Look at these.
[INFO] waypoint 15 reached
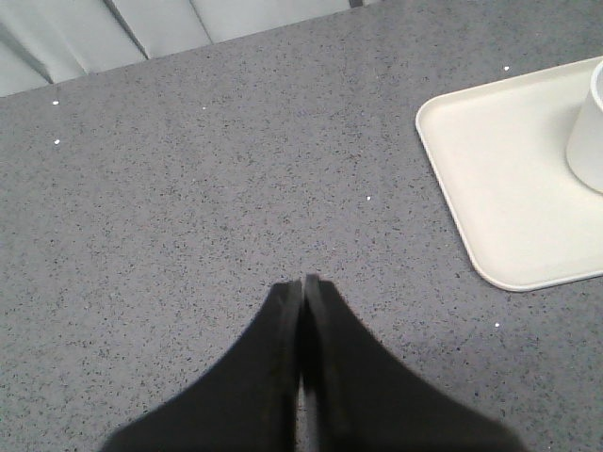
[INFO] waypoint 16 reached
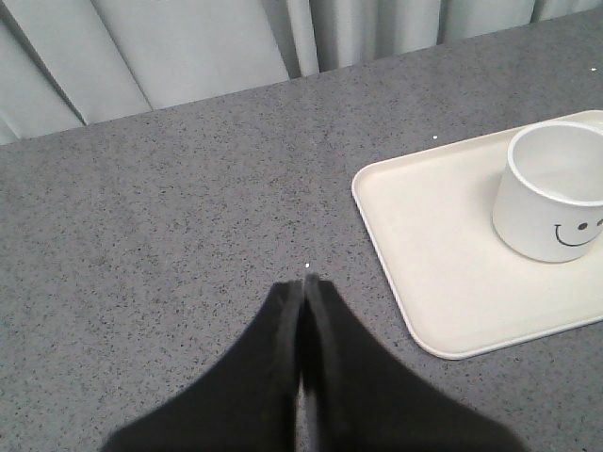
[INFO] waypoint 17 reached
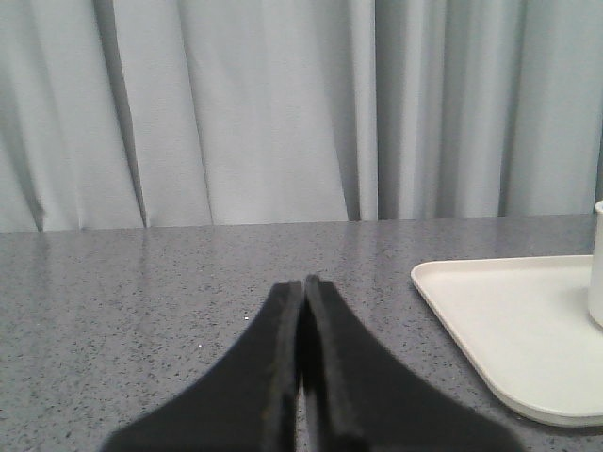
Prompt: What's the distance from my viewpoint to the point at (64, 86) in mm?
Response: 580 mm

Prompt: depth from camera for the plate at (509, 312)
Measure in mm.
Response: 373 mm

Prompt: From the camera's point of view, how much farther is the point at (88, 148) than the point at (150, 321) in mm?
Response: 228 mm

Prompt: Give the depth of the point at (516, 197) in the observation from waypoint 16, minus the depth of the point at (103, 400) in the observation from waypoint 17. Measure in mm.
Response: 92 mm

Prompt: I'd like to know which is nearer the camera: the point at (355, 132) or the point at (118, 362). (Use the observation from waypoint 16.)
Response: the point at (118, 362)

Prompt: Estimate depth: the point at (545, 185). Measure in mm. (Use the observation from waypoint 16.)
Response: 427 mm

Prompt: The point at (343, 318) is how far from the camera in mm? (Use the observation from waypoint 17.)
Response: 95 mm

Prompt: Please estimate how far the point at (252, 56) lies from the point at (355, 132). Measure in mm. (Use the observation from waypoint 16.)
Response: 174 mm

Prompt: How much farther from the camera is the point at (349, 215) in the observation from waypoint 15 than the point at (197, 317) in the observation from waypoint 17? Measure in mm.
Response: 59 mm

